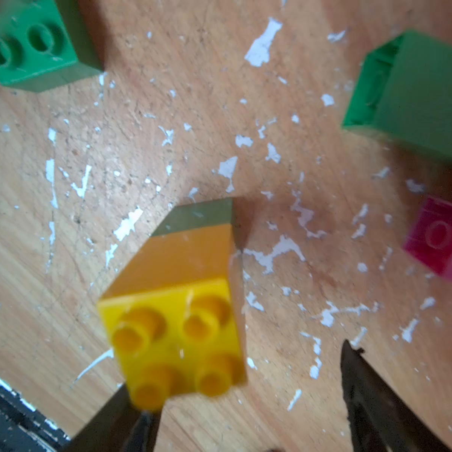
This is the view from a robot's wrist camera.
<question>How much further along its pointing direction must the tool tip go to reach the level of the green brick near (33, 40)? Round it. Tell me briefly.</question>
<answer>2 in more.</answer>
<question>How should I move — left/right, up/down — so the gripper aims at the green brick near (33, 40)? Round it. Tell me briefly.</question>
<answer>3 in left and 4 in up in the tool frame.</answer>
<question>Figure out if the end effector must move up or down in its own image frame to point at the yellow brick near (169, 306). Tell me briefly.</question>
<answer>Up, as the camera sees it.</answer>
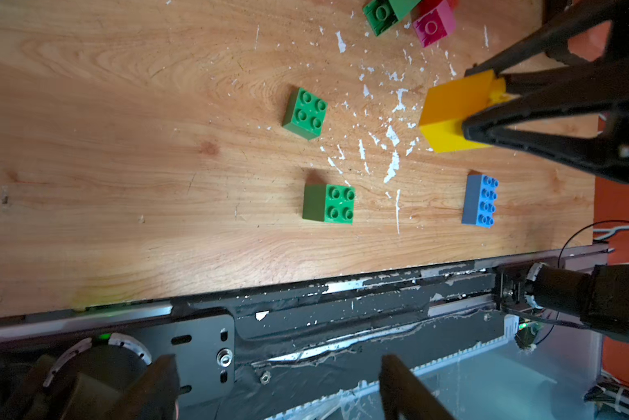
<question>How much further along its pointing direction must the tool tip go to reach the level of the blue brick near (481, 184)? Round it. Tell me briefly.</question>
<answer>11 in more.</answer>
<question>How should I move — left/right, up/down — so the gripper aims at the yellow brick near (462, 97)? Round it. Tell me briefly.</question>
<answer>5 in right and 3 in up in the tool frame.</answer>
